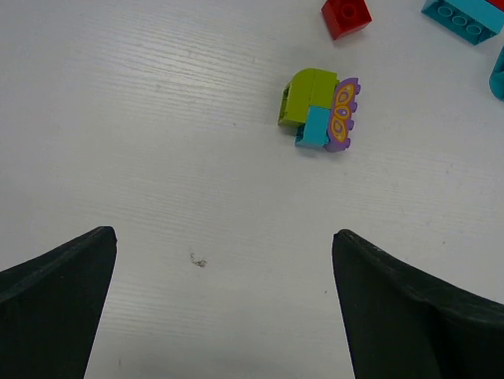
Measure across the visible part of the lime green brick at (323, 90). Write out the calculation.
True size: about 3.0 cm
Endpoints: (320, 106), (328, 71)
Size in the image = sqrt((328 - 320)^2 + (106 - 71)^2) = 36 px
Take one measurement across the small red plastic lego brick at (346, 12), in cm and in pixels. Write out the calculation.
True size: about 3.7 cm
Endpoints: (325, 22), (366, 5)
Size in the image = sqrt((366 - 325)^2 + (22 - 5)^2) = 44 px
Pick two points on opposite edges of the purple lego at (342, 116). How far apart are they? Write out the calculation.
True size: about 6.3 cm
Endpoints: (336, 151), (349, 78)
Size in the image = sqrt((349 - 336)^2 + (151 - 78)^2) = 74 px
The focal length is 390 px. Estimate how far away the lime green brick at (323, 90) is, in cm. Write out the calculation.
Depth = focal length * true size / size in the image = 390 * 3.0 / 36 = 32.5 cm
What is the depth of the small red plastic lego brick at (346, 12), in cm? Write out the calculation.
Depth = focal length * true size / size in the image = 390 * 3.7 / 44 = 32.8 cm
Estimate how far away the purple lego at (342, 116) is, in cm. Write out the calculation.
Depth = focal length * true size / size in the image = 390 * 6.3 / 74 = 33.2 cm
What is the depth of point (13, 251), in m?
0.34
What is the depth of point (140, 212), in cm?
35.0
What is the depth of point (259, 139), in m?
0.36
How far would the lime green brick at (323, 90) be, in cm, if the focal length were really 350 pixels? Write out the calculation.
Depth = focal length * true size / size in the image = 350 * 3.0 / 36 = 29.2 cm
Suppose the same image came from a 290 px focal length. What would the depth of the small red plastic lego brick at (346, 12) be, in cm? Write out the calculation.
Depth = focal length * true size / size in the image = 290 * 3.7 / 44 = 24.4 cm
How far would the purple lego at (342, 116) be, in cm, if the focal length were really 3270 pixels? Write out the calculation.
Depth = focal length * true size / size in the image = 3270 * 6.3 / 74 = 278.4 cm
